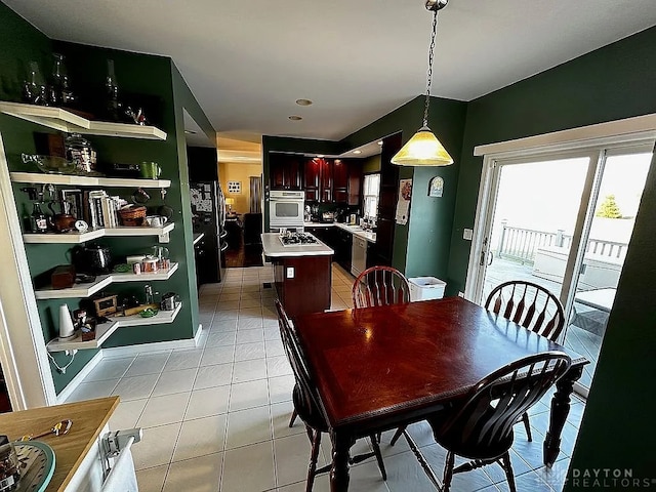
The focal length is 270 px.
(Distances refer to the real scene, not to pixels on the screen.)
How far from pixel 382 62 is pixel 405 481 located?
9.40 ft

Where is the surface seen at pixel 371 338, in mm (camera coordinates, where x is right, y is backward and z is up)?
(241, -1505, -514)

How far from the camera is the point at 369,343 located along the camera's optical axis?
4.76 feet

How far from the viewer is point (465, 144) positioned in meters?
3.12

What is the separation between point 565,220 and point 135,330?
3982mm

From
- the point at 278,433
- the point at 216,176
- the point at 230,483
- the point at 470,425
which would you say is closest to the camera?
the point at 470,425

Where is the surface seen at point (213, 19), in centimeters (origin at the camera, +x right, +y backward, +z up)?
(-72, -171, 143)

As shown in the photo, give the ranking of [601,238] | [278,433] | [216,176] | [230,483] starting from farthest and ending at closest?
[216,176] > [601,238] > [278,433] > [230,483]

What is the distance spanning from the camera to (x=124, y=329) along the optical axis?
252 centimetres

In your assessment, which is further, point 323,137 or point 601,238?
point 323,137

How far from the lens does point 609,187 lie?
2020 millimetres

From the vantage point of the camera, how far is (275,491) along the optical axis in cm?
141

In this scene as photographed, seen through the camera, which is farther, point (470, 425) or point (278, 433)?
point (278, 433)

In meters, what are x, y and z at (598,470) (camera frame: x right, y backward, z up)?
(0.67, -0.68, -0.56)

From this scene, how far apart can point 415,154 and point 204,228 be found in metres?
3.77

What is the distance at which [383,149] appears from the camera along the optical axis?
12.7 ft

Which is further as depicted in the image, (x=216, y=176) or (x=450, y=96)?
(x=216, y=176)

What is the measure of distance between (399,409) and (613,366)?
0.66m

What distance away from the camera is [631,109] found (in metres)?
1.78

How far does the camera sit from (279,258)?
3.23 metres

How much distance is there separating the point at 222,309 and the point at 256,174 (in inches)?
277

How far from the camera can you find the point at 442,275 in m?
3.45

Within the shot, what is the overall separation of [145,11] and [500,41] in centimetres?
231
